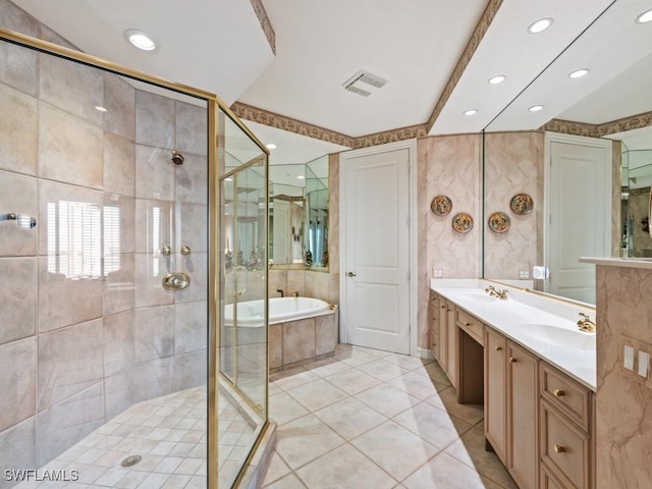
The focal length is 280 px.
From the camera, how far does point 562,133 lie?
1.88m

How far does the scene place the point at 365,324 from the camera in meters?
3.54

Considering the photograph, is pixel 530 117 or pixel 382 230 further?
pixel 382 230

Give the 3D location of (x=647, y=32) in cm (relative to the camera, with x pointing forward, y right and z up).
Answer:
(134, 154, 102)

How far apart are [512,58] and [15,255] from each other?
3010 millimetres

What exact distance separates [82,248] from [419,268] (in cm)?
297

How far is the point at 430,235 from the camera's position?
3164 millimetres

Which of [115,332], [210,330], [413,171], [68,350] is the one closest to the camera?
[210,330]

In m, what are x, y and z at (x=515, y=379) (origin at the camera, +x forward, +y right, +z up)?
(1.44, 0.97, -0.69)

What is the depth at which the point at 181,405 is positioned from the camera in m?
2.00

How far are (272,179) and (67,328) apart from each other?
9.56ft

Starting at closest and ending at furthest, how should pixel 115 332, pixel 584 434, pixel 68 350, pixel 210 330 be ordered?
1. pixel 584 434
2. pixel 210 330
3. pixel 68 350
4. pixel 115 332

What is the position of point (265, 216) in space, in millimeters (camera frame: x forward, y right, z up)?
(2426, -525, 243)

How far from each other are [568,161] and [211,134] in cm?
220

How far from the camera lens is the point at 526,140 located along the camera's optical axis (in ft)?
7.69

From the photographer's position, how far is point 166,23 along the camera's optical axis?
145 centimetres

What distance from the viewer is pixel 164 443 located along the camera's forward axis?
1.69 m

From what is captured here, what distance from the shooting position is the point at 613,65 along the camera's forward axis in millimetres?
1536

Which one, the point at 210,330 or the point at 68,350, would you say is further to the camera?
the point at 68,350

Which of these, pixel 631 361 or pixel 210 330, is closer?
pixel 631 361

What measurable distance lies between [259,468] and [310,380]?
117cm

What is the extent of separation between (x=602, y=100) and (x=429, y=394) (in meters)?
2.38

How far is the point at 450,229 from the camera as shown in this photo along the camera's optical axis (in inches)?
123
